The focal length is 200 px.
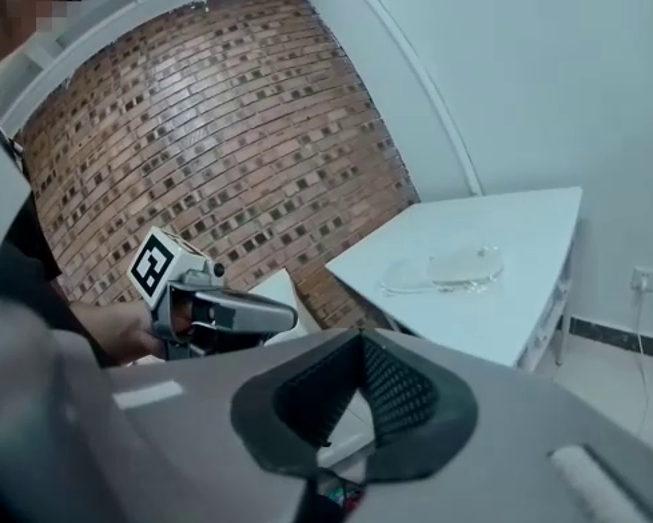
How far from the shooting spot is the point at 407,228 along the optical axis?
2.568 ft

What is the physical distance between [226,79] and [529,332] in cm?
136.2

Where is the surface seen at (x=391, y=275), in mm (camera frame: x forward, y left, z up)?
(516, -171, -40)

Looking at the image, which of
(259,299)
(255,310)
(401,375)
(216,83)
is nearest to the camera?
(401,375)

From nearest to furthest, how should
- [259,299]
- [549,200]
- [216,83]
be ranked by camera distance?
[259,299], [549,200], [216,83]

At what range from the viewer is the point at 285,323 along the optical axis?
20.9 centimetres

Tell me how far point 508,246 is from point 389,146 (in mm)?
898

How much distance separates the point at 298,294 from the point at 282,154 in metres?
0.678

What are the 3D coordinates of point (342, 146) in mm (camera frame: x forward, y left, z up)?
(925, -67, 587)

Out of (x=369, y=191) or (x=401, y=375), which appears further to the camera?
(x=369, y=191)

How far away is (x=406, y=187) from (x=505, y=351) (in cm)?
104.2

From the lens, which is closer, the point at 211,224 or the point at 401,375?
the point at 401,375

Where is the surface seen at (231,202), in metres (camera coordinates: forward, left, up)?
(0.862, 0.431, 0.254)

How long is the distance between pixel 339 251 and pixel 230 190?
1.952 ft

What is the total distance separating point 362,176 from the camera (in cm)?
98.2

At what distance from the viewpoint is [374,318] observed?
3.786 ft

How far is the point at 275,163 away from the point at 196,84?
0.588 m

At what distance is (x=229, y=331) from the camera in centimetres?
19.8

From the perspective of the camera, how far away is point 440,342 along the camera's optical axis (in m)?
0.290

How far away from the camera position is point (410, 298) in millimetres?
424

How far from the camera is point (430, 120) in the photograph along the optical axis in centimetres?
67.5

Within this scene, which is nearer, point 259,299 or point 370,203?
point 259,299

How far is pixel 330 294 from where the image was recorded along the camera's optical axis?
3.475ft
